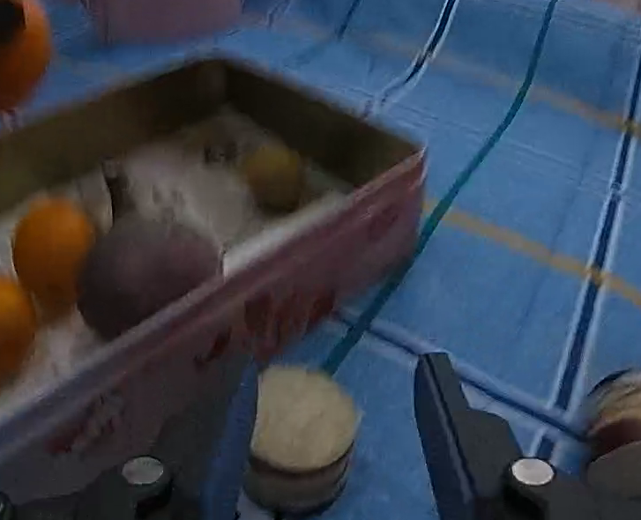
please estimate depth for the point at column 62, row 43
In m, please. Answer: It's 0.410 m away.
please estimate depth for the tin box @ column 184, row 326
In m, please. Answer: It's 0.143 m away.
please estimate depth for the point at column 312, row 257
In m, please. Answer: It's 0.171 m away.
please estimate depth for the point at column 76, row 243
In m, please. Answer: It's 0.184 m away.
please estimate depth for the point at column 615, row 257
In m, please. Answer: It's 0.222 m away.
